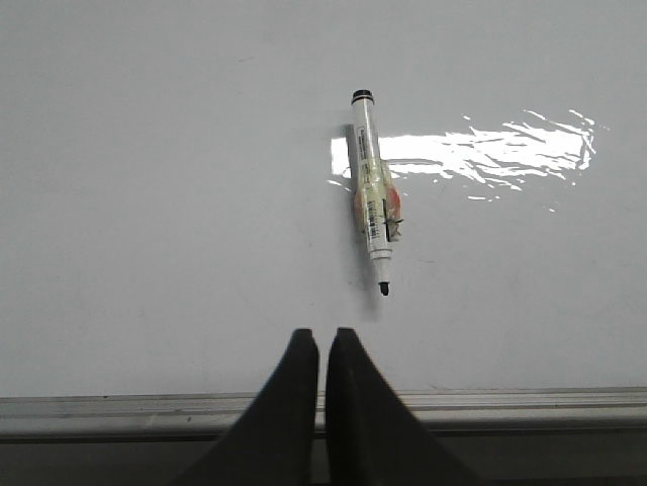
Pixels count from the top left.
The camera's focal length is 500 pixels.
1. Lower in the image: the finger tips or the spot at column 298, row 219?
the finger tips
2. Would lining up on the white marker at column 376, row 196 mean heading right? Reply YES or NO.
YES
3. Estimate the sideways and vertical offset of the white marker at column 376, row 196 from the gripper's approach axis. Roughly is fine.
right by 35 millimetres, then down by 20 millimetres
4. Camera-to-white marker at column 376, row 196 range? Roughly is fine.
around 305 millimetres
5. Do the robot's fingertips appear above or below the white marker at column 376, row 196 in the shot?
below
